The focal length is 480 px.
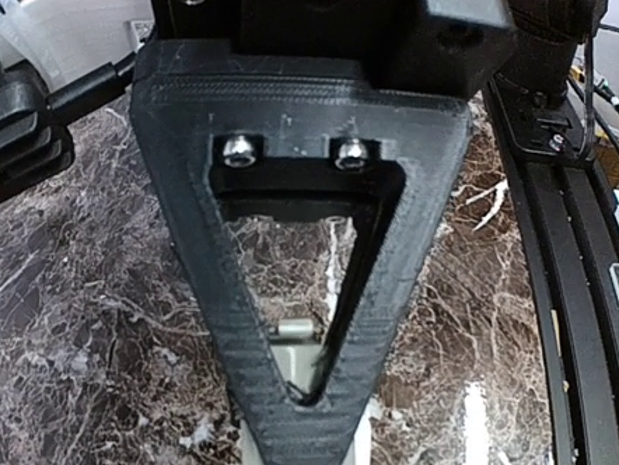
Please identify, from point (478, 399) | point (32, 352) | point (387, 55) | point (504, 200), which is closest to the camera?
point (387, 55)

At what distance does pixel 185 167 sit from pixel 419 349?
18.2 centimetres

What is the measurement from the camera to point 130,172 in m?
0.329

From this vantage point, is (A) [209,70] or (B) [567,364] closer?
(A) [209,70]

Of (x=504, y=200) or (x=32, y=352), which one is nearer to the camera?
(x=32, y=352)

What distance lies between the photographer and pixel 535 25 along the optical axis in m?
0.319

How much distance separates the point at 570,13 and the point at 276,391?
0.327 m

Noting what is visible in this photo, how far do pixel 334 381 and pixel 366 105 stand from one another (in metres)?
0.052

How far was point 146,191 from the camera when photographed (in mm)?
315

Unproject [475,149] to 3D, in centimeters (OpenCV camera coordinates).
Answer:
(12.2, -6.3, 33.7)

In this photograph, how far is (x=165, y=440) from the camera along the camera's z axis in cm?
20.3

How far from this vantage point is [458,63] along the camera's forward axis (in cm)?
8.0

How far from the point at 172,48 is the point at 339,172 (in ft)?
0.132

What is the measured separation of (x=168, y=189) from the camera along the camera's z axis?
0.084 metres

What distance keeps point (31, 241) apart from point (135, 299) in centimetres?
10.2

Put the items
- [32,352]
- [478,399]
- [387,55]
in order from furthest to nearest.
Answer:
1. [32,352]
2. [478,399]
3. [387,55]

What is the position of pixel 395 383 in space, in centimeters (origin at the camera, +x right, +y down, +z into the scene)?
(4.2, 7.2, 22.1)

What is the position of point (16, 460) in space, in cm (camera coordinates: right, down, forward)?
(-14.9, 11.2, 19.2)

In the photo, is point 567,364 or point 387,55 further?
point 567,364

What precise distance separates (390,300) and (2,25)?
0.105m

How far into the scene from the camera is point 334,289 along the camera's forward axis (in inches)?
10.15

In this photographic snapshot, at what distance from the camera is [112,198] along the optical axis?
313mm

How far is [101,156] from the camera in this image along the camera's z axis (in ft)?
1.133
